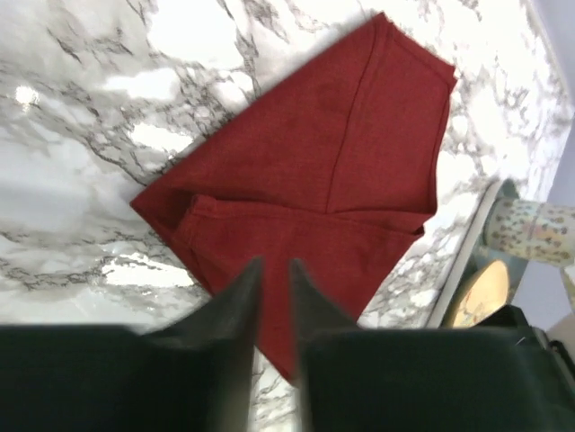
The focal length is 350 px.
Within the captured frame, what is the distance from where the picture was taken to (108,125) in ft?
0.60

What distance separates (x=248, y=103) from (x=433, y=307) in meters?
0.42

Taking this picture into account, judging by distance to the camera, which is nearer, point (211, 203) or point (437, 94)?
point (211, 203)

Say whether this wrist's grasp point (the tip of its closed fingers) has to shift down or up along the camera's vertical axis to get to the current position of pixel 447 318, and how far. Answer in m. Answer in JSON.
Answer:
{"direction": "down", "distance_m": 0.118}

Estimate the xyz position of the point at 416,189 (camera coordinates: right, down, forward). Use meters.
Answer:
(0.141, -0.034, 0.390)

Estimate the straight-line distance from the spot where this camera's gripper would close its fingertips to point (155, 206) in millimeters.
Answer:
92

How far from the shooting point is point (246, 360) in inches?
4.53

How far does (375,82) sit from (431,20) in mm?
107

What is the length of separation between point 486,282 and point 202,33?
54.4 cm

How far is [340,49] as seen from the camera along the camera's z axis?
10.33 inches

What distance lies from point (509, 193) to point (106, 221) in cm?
56.3

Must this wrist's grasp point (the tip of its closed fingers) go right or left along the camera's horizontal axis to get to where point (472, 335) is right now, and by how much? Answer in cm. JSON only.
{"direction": "right", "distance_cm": 2.4}

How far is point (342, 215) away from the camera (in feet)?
1.05

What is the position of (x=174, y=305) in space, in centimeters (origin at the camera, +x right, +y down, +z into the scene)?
(-7.7, 5.7, 23.4)

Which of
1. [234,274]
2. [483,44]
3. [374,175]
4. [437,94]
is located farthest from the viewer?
[483,44]

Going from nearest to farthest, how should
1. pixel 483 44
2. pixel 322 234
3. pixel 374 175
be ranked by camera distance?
pixel 322 234, pixel 374 175, pixel 483 44

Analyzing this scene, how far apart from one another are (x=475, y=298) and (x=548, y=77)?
39.1 centimetres

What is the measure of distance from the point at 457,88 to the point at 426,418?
44.6cm

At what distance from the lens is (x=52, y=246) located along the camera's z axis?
0.18 meters

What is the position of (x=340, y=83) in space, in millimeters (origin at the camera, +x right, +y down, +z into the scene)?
(39, -106, 271)

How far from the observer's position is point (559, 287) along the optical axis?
750 millimetres

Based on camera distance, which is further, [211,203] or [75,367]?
[211,203]

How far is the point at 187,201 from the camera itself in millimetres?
211

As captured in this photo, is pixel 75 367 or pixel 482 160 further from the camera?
pixel 482 160

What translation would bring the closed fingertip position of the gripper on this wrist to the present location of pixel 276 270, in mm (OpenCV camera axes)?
(-4, 20, 127)

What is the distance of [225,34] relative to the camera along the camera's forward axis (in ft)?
0.69

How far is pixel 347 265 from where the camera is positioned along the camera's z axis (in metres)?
0.34
